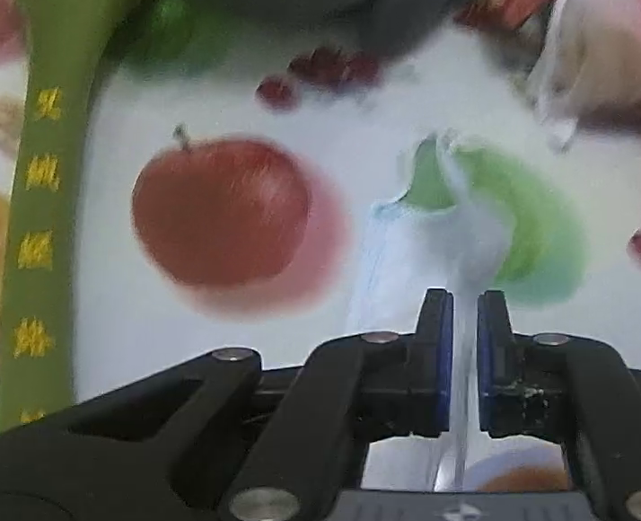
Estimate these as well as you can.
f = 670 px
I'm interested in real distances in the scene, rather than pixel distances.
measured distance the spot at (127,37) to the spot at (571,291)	28.1 cm
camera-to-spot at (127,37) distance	36.9 cm
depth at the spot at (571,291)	30.0 cm
